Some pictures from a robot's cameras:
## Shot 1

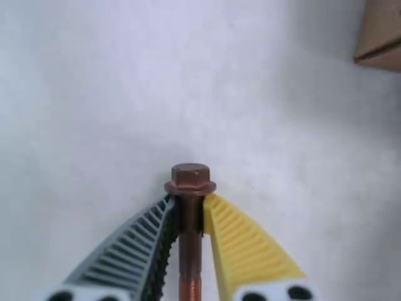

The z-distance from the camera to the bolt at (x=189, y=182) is twelve centimetres.
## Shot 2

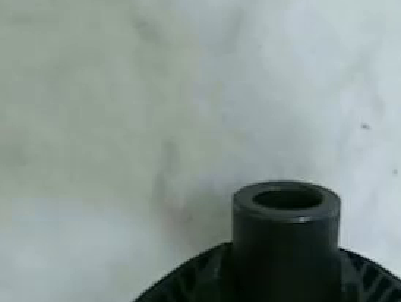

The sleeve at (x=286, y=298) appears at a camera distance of eleven centimetres.
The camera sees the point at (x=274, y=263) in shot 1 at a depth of nine centimetres.
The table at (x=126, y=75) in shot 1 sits fifteen centimetres from the camera.
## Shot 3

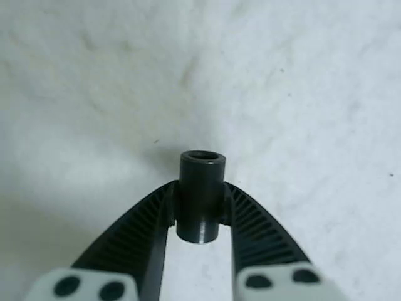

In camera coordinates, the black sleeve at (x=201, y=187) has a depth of twelve centimetres.
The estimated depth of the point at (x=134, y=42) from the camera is twelve centimetres.
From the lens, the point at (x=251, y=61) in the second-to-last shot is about thirteen centimetres away.
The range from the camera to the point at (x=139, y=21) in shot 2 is thirteen centimetres.
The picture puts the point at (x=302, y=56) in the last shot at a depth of thirteen centimetres.
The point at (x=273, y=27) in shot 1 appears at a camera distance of fifteen centimetres.
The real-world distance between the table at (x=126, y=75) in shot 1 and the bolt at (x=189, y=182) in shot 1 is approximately seven centimetres.
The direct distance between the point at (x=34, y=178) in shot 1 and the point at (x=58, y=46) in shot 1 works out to seven centimetres.
